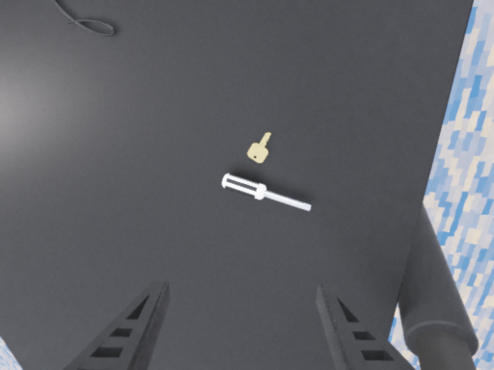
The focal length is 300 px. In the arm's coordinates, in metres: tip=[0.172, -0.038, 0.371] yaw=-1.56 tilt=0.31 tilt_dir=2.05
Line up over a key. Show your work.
Key: at (260, 149)
Spot straight below the gripper: (318, 94)
Offset right in the picture ≈ -0.062 m
Offset up in the picture ≈ -0.072 m
Picture right, in the arm's axes = (cos(yaw), sin(yaw)) = (cos(-1.56), sin(-1.56)) = (0.011, -1.000)
Picture up, in the arm's axes = (-sin(yaw), cos(yaw)) = (1.000, 0.011)
Move = offset right * picture right + offset up * picture up = -0.062 * (0.011, -1.000) + (-0.072) * (1.000, 0.011) = (-0.073, 0.061) m
Target = tip + move = (0.172, -0.038) + (-0.073, 0.061) = (0.099, 0.023) m
Length of the move = sqrt((-0.073)^2 + 0.061^2) = 0.095 m
Already lined up (within 0.02 m)? 0.095 >= 0.02, so no
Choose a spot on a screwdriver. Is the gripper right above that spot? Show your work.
Screwdriver: at (258, 191)
Spot straight below the gripper: (318, 94)
Offset right in the picture ≈ -0.058 m
Offset up in the picture ≈ -0.122 m
Picture right, in the arm's axes = (cos(yaw), sin(yaw)) = (cos(-1.56), sin(-1.56)) = (0.011, -1.000)
Picture up, in the arm's axes = (-sin(yaw), cos(yaw)) = (1.000, 0.011)
Move = offset right * picture right + offset up * picture up = -0.058 * (0.011, -1.000) + (-0.122) * (1.000, 0.011) = (-0.123, 0.057) m
Target = tip + move = (0.172, -0.038) + (-0.123, 0.057) = (0.049, 0.019) m
Length of the move = sqrt((-0.123)^2 + 0.057^2) = 0.136 m
Lined up (within 0.02 m)? 0.136 >= 0.02, so no
